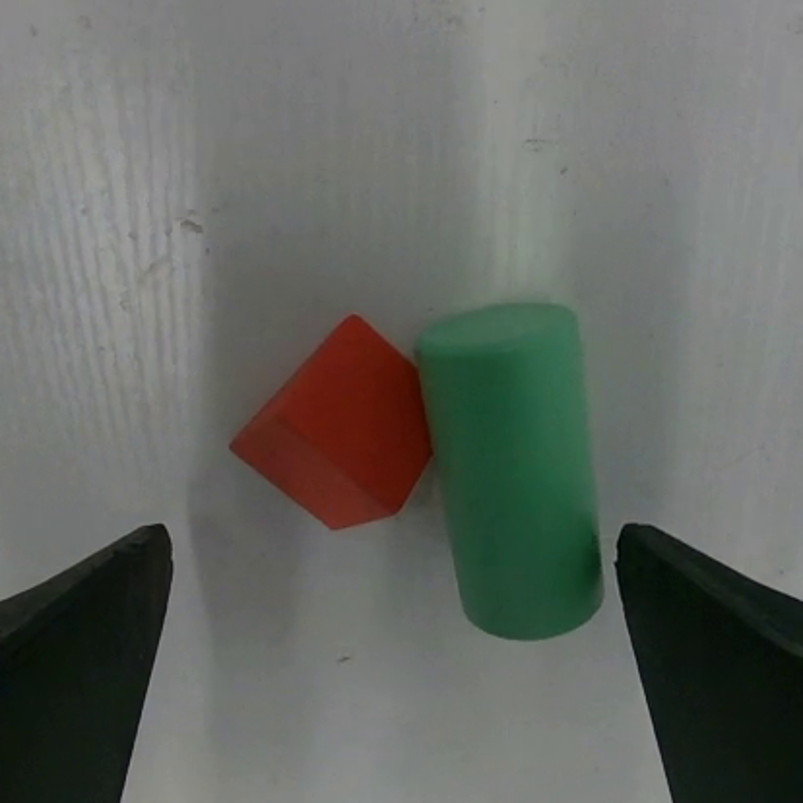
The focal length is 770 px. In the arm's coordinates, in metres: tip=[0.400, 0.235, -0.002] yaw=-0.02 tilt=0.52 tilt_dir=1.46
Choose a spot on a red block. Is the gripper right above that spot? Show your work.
Red block: pixel (340, 437)
Going straight down, the gripper lands at: (398, 522)
Gap right in the image ≈ -0.010 m
Gap up in the image ≈ 0.019 m
Image right, in the arm's axes = (cos(yaw), sin(yaw)) = (cos(-0.02), sin(-0.02)) = (1.000, -0.020)
Image up, in the arm's axes = (-sin(yaw), cos(yaw)) = (0.020, 1.000)
Move = gap right × image right + gap up × image up = -0.010 × (1.000, -0.020) + 0.019 × (0.020, 1.000) = (-0.010, 0.019) m
Target = tip + move = (0.400, 0.235) + (-0.010, 0.019) = (0.390, 0.254) m
Distance to move = √((-0.010)² + 0.019²) = 0.021 m
Lined up (within 0.02 m)? 0.021 ≥ 0.02, so no
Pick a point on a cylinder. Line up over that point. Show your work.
Cylinder: pixel (499, 365)
Going straight down, the gripper lands at: (398, 522)
Gap right in the image ≈ 0.016 m
Gap up in the image ≈ 0.035 m
Image right, in the arm's axes = (cos(yaw), sin(yaw)) = (cos(-0.02), sin(-0.02)) = (1.000, -0.020)
Image up, in the arm's axes = (-sin(yaw), cos(yaw)) = (0.020, 1.000)
Move = gap right × image right + gap up × image up = 0.016 × (1.000, -0.020) + 0.035 × (0.020, 1.000) = (0.017, 0.035) m
Target = tip + move = (0.400, 0.235) + (0.017, 0.035) = (0.417, 0.270) m
Distance to move = √(0.017² + 0.035²) = 0.039 m
Lined up before the move (within 0.02 m)? 0.039 ≥ 0.02, so no
